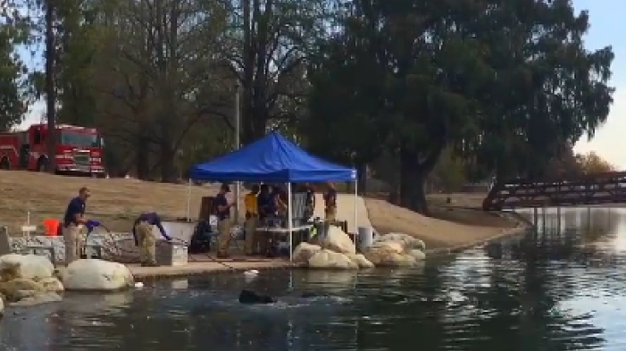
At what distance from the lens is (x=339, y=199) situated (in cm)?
2974

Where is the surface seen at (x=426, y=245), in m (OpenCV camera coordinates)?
(3.39, 2.08, 30.89)

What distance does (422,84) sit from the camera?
1749 inches

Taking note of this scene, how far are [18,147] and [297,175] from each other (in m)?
24.6

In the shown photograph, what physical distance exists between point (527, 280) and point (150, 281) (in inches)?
285

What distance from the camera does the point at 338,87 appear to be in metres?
46.8

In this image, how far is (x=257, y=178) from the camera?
75.8 feet

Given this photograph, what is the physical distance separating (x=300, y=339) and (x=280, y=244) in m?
12.0

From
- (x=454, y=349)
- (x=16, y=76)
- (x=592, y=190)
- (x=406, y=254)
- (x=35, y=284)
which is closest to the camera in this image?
(x=454, y=349)

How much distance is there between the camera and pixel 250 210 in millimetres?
24575

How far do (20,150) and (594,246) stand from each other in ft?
80.4

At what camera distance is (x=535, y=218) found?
6060 cm

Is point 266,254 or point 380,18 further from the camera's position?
point 380,18

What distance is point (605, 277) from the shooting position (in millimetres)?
20703

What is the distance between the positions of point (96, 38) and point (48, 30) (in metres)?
2.44

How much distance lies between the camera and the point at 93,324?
1348cm

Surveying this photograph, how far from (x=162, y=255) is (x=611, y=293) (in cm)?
891

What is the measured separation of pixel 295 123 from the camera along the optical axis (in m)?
50.7

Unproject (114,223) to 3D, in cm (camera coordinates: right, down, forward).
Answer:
(-526, 128, 2757)

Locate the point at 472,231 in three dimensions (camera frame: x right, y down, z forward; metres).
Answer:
(6.17, 2.17, 39.93)

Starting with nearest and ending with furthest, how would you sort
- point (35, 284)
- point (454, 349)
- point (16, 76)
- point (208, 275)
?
point (454, 349)
point (35, 284)
point (208, 275)
point (16, 76)

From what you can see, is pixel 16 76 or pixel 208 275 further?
pixel 16 76

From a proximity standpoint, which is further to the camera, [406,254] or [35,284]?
[406,254]
